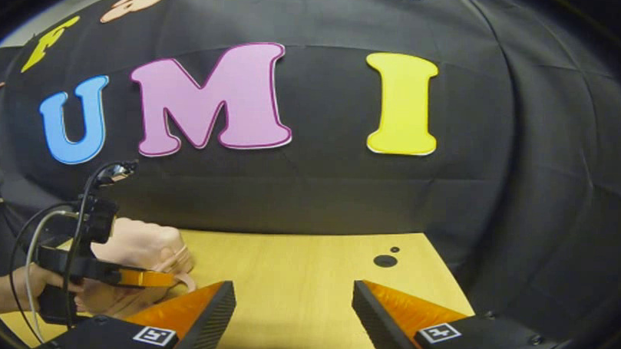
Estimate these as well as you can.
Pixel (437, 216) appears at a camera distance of 59.3 centimetres.
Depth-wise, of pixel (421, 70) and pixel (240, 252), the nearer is pixel (421, 70).
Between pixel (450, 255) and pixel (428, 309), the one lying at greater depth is pixel (450, 255).
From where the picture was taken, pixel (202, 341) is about 6.5 centimetres away.
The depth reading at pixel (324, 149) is 51.7 centimetres.
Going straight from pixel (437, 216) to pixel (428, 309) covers 59.6 centimetres.
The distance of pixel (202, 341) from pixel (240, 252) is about 51.2 centimetres.
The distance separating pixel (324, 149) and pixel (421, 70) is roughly 33.6 centimetres.
